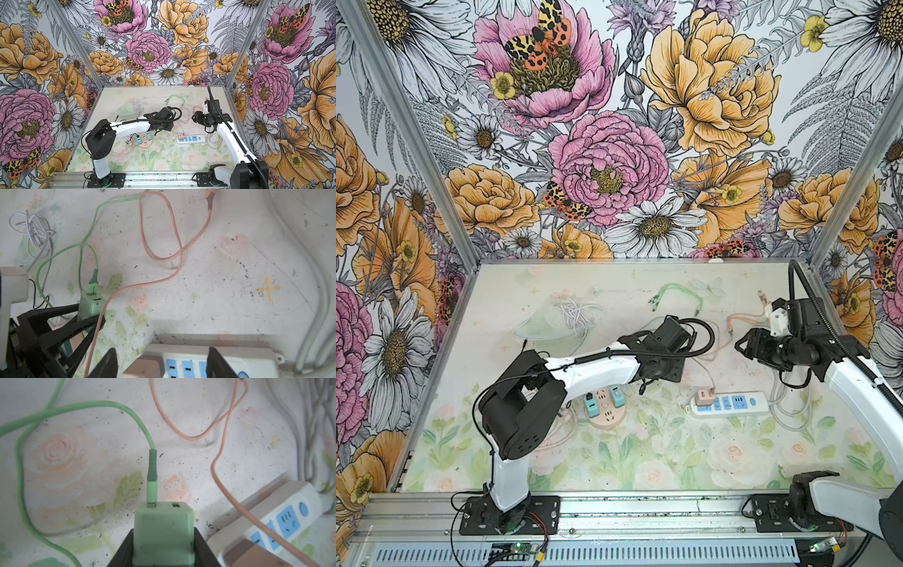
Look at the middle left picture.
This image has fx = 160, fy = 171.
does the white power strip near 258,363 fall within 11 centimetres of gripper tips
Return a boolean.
False

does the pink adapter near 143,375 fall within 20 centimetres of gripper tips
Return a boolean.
True

